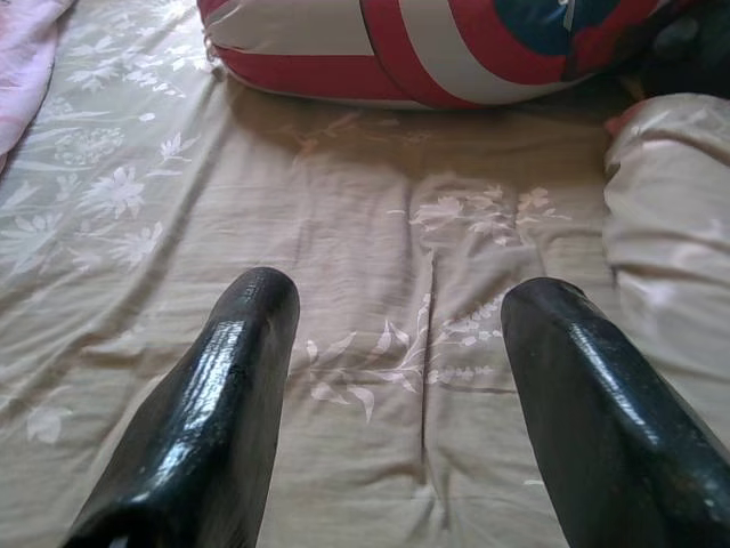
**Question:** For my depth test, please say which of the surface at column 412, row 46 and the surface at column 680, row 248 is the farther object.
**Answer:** The surface at column 412, row 46.

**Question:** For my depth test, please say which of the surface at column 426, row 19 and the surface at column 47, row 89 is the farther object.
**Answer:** The surface at column 47, row 89.

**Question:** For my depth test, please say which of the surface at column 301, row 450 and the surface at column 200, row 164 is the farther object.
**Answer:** The surface at column 200, row 164.

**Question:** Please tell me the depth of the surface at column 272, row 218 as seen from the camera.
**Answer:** Around 54.4cm.

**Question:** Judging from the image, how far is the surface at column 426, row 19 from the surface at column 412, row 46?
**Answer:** Around 3.3cm.

